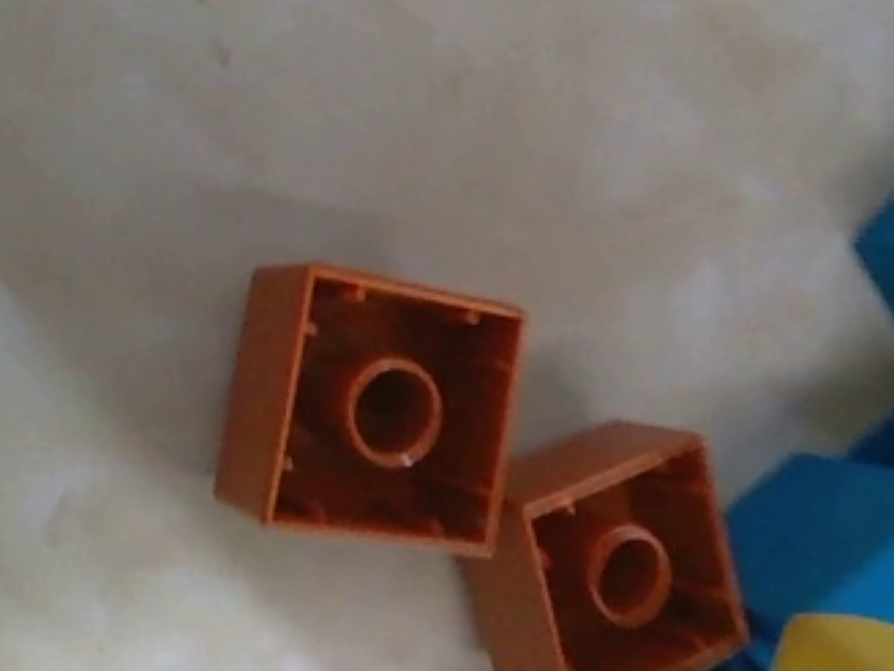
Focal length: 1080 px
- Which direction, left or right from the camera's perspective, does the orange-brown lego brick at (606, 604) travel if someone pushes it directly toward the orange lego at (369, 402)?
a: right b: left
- b
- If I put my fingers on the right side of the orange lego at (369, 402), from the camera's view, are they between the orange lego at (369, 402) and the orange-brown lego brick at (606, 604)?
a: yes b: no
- a
